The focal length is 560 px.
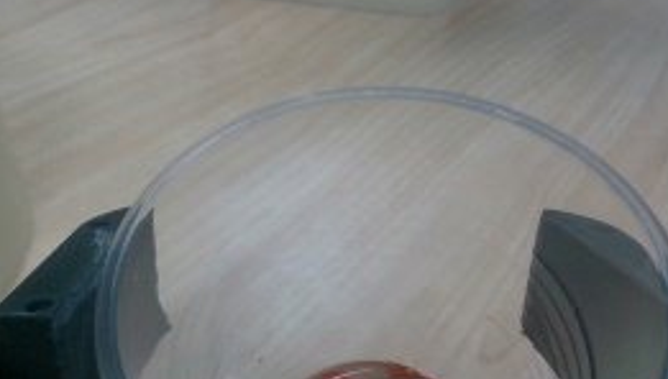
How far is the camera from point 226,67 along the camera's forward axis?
266 mm

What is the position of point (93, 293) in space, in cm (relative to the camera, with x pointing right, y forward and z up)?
(-3.3, 7.3, -1.4)

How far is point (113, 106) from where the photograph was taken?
238 mm

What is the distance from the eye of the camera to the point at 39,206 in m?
0.195

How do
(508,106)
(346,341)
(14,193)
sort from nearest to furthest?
(346,341)
(14,193)
(508,106)

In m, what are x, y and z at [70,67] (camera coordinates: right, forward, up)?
(-0.124, 0.255, 0.057)

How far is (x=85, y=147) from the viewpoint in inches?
8.62

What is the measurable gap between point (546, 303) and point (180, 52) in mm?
221

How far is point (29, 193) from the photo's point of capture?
7.80 inches

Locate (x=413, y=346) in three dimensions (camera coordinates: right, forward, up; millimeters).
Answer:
(21, 148, -42)

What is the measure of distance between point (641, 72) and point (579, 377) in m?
0.245

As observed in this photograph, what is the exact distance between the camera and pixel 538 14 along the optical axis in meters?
0.328

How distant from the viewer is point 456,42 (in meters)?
0.300

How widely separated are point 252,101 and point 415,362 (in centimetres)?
14.5

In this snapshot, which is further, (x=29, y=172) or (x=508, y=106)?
(x=508, y=106)

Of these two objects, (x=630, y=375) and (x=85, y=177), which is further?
(x=85, y=177)

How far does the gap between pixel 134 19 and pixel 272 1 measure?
76mm

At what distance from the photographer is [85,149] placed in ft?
0.715

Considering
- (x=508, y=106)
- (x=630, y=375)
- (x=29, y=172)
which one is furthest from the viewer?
(x=508, y=106)

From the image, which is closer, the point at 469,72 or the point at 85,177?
the point at 85,177

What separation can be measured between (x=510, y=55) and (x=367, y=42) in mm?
73

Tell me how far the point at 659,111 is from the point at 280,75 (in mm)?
177

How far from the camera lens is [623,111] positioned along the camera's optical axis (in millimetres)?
269
